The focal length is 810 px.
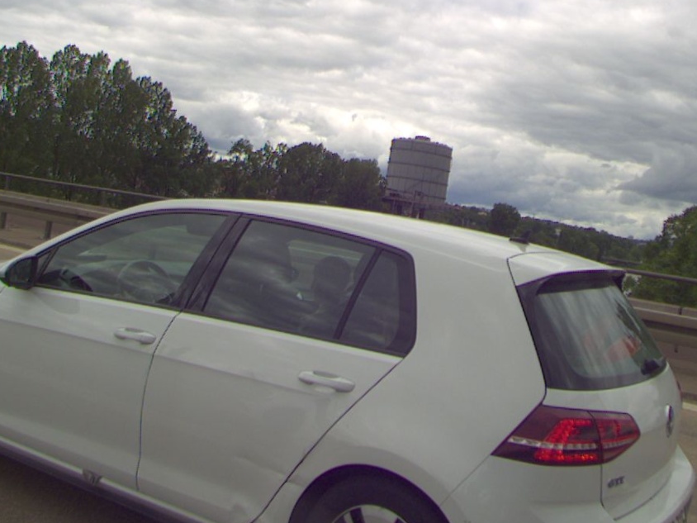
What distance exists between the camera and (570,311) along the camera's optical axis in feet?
8.24

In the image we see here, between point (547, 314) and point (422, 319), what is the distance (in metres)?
1.19

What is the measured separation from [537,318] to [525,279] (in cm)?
13

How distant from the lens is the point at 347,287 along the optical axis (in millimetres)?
2933

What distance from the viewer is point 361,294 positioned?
2.96m

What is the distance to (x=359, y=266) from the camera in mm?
2966

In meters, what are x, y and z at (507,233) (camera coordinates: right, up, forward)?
(0.67, 0.12, 3.38)

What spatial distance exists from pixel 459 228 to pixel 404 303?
353mm

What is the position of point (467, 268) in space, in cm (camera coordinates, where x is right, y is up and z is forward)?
(42, -2, 281)

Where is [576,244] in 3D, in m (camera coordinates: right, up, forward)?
(0.90, 0.06, 3.15)

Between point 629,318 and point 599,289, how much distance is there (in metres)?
0.13

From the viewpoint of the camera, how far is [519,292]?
2641 mm

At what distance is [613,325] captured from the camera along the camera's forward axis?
8.14 ft

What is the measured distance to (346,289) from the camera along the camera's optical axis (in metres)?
2.94

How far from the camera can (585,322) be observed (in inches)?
99.3

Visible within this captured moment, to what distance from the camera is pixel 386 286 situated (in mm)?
3072
